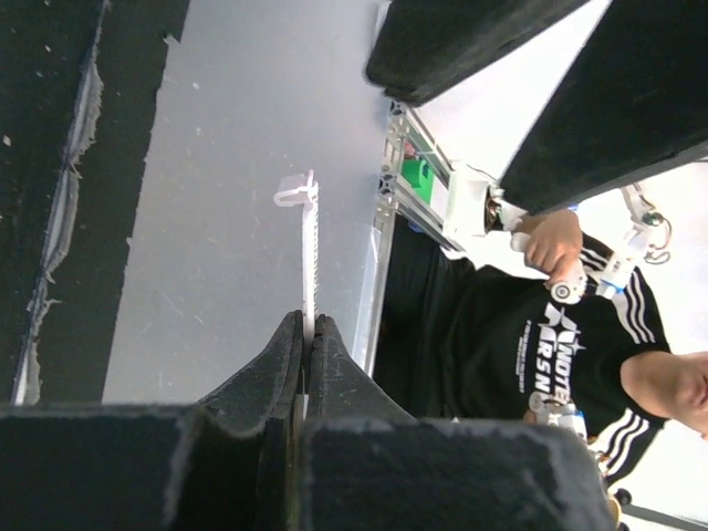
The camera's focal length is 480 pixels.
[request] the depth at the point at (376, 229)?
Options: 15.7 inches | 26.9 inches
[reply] 26.9 inches
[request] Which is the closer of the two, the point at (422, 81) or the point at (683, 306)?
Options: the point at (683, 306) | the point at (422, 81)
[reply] the point at (422, 81)
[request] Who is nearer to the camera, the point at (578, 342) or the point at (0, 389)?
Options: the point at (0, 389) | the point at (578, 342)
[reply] the point at (0, 389)
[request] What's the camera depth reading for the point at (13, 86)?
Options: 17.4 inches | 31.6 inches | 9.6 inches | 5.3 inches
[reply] 9.6 inches
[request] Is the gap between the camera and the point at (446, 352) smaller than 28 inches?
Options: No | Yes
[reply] No
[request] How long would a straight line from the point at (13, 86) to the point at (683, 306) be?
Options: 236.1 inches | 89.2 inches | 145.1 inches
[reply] 89.2 inches
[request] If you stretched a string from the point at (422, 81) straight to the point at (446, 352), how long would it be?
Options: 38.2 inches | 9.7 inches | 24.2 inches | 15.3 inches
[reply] 38.2 inches
